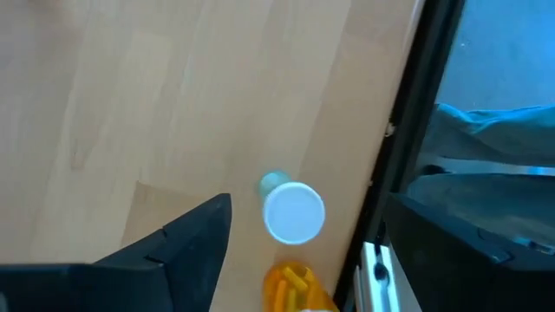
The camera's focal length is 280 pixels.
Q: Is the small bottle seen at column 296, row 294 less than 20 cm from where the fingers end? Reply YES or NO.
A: YES.
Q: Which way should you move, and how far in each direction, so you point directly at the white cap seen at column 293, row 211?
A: It needs 0.4 cm left and 0.6 cm down.
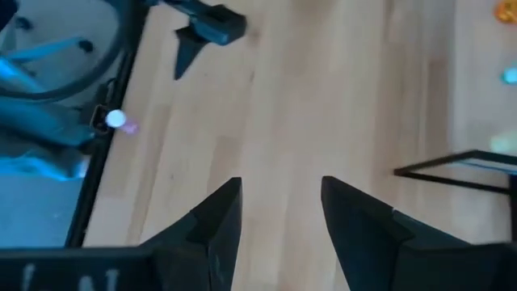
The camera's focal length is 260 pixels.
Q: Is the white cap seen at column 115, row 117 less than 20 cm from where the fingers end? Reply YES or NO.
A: NO.
